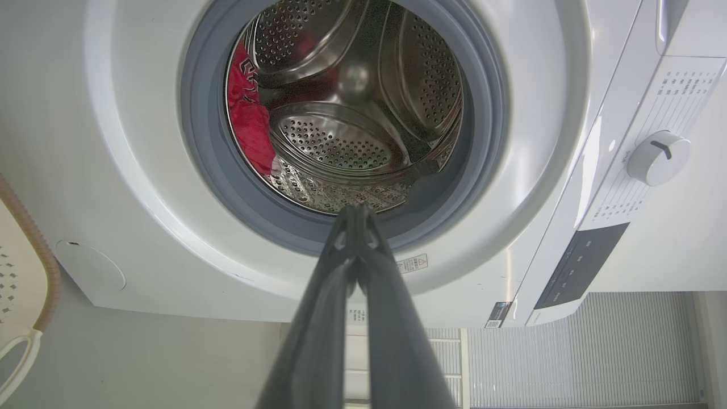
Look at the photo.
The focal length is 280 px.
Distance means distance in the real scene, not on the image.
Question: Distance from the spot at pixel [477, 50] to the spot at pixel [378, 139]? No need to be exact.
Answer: about 46 centimeters

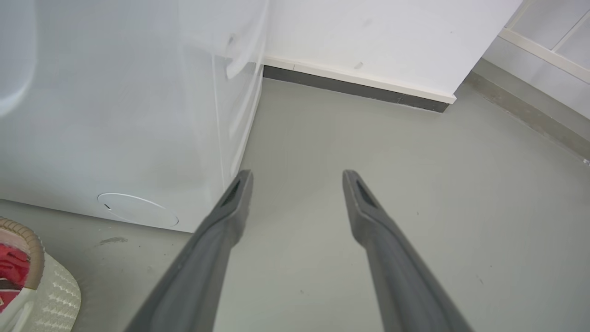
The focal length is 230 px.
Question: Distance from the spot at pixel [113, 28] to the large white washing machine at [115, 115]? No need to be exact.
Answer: about 8 centimeters

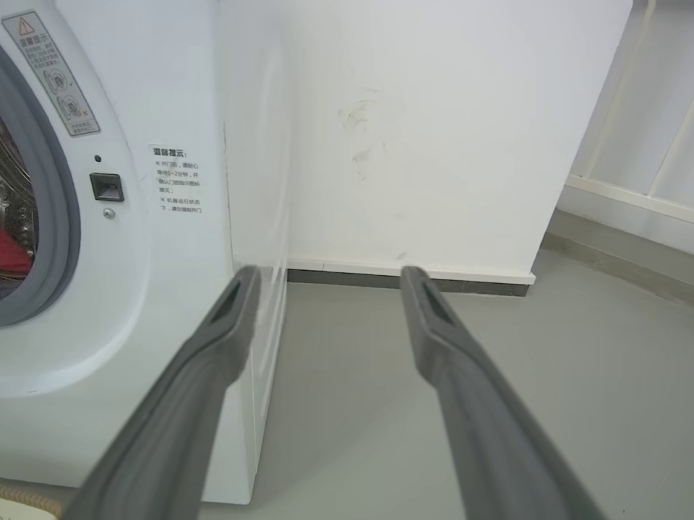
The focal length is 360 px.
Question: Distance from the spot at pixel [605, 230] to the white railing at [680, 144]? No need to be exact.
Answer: about 35 centimeters

